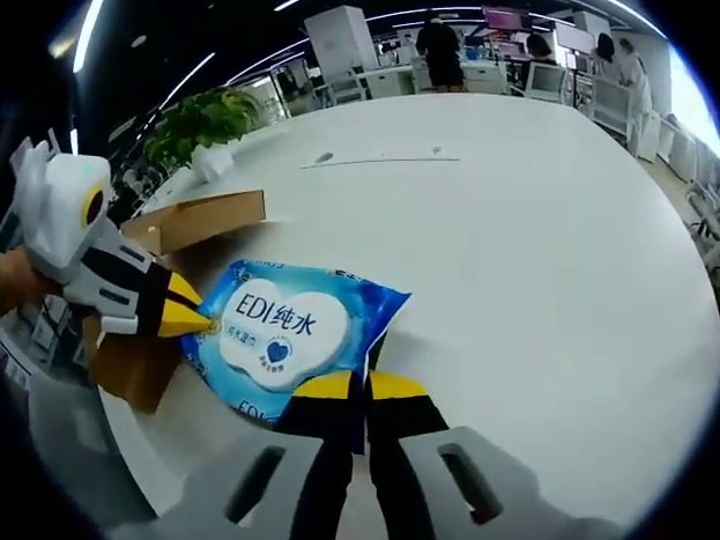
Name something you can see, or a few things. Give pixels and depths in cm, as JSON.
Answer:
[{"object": "wipes pack", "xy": [279, 333], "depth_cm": 14.9}, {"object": "shoe box", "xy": [180, 229], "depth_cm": 19.1}, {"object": "long strip", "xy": [377, 160], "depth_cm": 36.7}, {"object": "potted plant", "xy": [203, 125], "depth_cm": 48.7}]

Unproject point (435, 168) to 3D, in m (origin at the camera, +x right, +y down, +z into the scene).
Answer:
(0.105, -0.141, 0.307)

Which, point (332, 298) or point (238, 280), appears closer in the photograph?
point (332, 298)

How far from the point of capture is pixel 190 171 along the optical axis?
1006 mm

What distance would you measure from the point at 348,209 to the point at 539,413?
10.95 inches

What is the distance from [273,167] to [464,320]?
0.511 meters

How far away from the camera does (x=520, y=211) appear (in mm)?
213

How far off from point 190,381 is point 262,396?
0.128 m

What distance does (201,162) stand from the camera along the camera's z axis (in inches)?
22.56

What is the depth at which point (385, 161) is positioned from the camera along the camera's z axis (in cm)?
35.7

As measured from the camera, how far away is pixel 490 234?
204mm

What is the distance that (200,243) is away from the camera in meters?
0.359

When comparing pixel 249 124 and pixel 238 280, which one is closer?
pixel 238 280

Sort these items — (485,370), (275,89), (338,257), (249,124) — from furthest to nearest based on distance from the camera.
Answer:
(275,89) → (249,124) → (338,257) → (485,370)

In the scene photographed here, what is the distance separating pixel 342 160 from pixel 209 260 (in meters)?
0.279

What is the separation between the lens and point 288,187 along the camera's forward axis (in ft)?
1.264

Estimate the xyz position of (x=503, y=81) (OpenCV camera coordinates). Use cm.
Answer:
(157.4, -205.3, 170.6)

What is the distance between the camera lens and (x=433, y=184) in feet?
0.918
